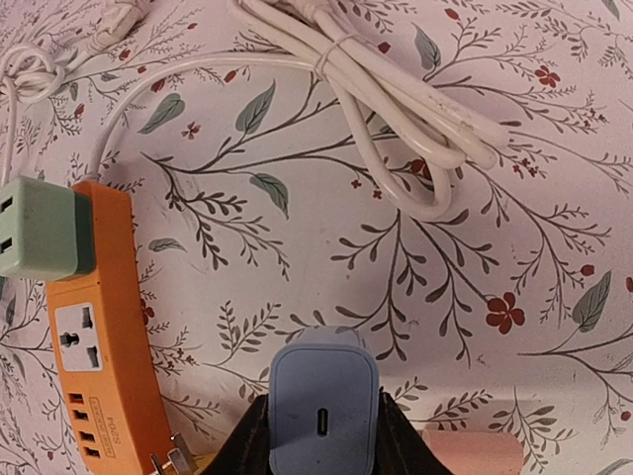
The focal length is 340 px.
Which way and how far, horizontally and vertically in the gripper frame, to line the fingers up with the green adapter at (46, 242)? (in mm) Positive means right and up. (-113, 38)
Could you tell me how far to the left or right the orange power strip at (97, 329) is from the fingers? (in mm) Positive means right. -106
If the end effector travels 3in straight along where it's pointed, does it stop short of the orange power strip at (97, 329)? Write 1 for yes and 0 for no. 0
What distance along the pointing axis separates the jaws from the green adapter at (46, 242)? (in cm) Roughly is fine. 3
